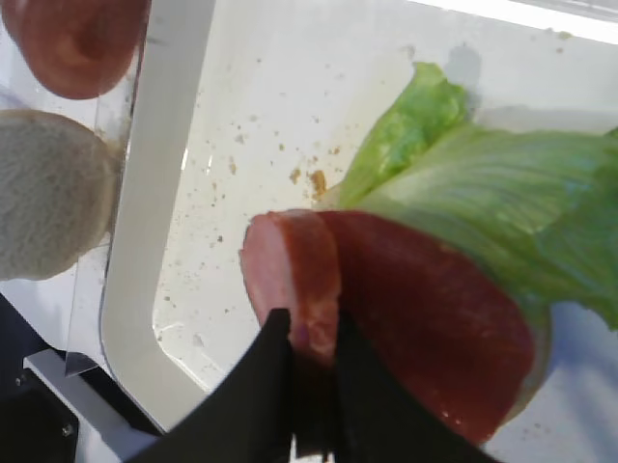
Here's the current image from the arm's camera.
**Question:** How far is point 32,116 from where the picture was taken in mm?
**Answer:** 204

**Question:** Which lies at the greater depth: point 371,42 or point 572,166?
**Answer:** point 371,42

**Question:** Quick sanity check: point 520,67 more than 59 millimeters out from the camera? Yes or no?
**Answer:** yes

**Question:** If I'm looking through this camera, how far away is point 572,374 in mm?
**Answer:** 136

**Question:** Range to point 499,81 in mm?
**Answer:** 136

**Question:** Can you estimate how far point 558,213 is from point 572,166 in mm?
**Answer:** 11

**Question:** How far from the camera would you say point 558,213 is in mm?
**Answer:** 110

**Question:** I'd like to know the distance between point 32,116 and point 499,81. (Unit: mm)
**Answer:** 186

